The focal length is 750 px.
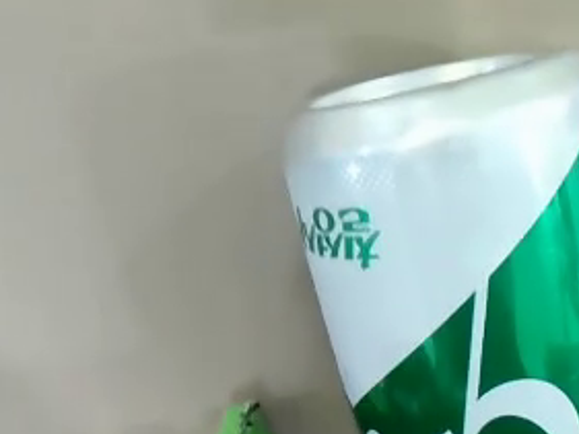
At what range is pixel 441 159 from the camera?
9.9cm

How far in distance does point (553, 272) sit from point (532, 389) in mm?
18

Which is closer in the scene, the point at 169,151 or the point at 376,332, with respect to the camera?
the point at 376,332

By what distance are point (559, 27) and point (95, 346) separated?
12.0 centimetres

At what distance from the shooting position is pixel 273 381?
0.529 feet

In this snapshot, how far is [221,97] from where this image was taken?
148mm

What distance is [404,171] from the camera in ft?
0.331

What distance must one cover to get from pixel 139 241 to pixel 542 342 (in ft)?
0.289

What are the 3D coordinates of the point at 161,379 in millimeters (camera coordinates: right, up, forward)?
(-29, -36, 164)

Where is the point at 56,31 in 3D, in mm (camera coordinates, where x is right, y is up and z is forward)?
(-49, 37, 148)

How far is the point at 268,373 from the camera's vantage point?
16.1 cm

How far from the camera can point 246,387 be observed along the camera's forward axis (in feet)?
0.532

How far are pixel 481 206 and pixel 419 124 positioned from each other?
0.014 metres

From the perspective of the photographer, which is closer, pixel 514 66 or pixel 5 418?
pixel 514 66

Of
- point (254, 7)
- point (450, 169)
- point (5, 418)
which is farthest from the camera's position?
point (5, 418)

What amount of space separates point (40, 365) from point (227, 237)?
0.056 metres

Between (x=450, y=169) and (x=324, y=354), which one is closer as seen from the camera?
(x=450, y=169)

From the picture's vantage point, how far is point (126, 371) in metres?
0.164

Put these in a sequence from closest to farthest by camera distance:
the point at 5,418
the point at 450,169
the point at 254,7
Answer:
the point at 450,169 → the point at 254,7 → the point at 5,418

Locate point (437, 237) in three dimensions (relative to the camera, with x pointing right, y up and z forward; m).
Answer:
(0.020, -0.003, 0.102)

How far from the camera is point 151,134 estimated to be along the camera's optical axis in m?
0.151

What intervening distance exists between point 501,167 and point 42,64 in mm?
99

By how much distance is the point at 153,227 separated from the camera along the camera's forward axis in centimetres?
15.6
